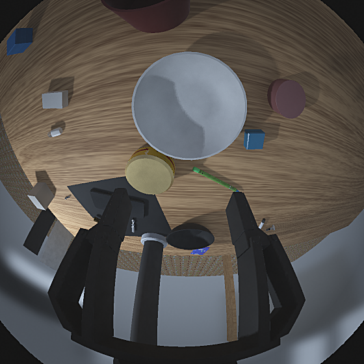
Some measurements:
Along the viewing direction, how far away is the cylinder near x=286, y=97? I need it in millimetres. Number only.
135
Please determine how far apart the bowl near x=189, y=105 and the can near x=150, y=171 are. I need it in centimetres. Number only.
11.6
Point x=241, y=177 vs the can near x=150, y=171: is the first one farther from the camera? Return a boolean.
True
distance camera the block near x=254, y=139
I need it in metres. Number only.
0.193
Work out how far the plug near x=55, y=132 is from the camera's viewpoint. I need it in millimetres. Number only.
189
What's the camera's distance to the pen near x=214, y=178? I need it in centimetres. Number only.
26.2
